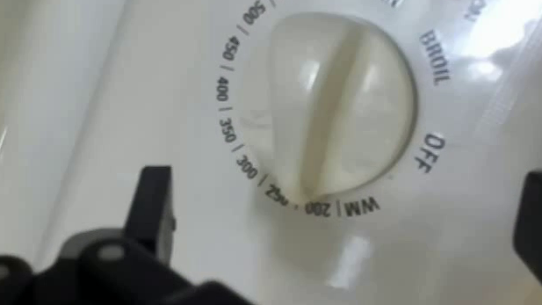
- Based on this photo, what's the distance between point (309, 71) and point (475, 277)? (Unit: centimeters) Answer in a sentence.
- It comes to 7.2 centimetres.
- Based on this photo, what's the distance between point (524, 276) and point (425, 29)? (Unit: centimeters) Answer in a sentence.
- It comes to 7.0 centimetres.
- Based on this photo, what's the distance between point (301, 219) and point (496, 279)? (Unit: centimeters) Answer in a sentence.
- It comes to 5.6 centimetres.
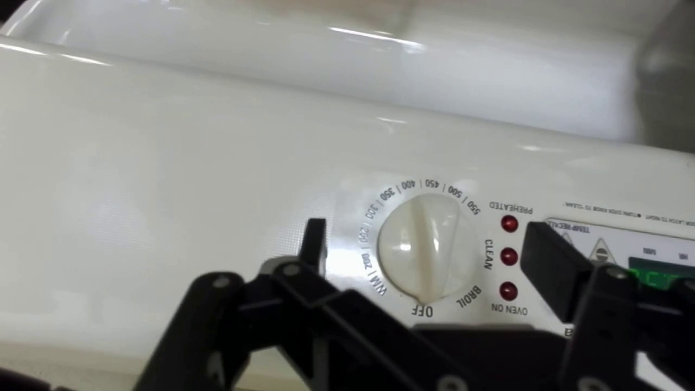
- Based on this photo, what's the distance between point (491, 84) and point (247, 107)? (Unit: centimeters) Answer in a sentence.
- It comes to 21.7 centimetres.
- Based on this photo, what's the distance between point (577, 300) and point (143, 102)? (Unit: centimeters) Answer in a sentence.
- It comes to 22.6 centimetres.
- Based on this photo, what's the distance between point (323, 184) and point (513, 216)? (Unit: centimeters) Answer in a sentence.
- It comes to 10.6 centimetres.
